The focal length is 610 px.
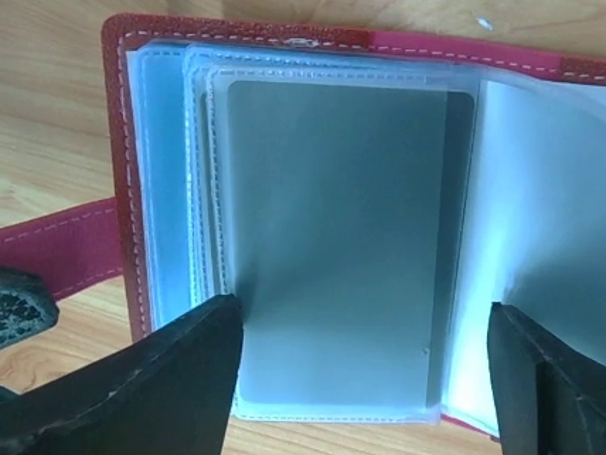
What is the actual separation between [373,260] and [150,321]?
2.34 inches

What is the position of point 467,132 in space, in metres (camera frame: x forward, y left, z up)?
(0.128, -0.036, 0.020)

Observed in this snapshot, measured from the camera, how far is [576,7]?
121 mm

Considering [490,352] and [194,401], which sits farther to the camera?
[490,352]

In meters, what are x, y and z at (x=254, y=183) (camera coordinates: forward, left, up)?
(0.138, 0.010, 0.010)

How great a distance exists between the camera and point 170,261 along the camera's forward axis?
0.497 feet

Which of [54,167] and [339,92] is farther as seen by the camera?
[54,167]

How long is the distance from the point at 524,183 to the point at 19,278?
0.110m

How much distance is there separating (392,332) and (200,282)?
49 millimetres

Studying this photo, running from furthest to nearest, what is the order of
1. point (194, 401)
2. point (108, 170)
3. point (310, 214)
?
point (108, 170)
point (310, 214)
point (194, 401)

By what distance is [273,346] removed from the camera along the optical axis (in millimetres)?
154

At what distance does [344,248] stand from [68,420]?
75 millimetres

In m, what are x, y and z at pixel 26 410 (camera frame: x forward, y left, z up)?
(0.086, 0.036, -0.024)

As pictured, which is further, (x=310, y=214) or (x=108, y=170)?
(x=108, y=170)

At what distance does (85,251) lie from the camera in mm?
150

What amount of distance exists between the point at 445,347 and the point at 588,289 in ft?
0.126

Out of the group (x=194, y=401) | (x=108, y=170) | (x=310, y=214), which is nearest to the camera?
(x=194, y=401)

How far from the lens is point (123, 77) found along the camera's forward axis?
13.4 centimetres

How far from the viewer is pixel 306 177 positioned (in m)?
0.136

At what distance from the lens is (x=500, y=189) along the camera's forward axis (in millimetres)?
130

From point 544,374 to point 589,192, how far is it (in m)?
0.048

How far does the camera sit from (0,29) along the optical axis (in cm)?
19.8

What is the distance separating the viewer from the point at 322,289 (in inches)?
5.75
